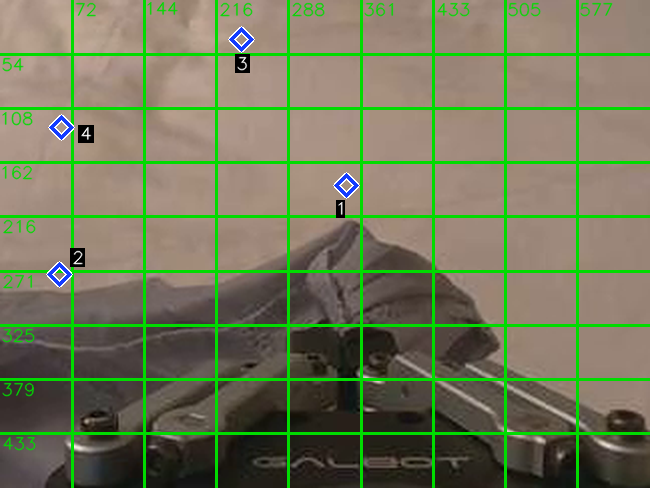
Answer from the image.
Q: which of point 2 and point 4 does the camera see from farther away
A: point 4
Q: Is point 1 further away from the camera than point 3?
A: No.
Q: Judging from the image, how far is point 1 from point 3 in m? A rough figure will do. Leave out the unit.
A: 0.31
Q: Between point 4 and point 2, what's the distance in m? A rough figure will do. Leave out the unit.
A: 0.20
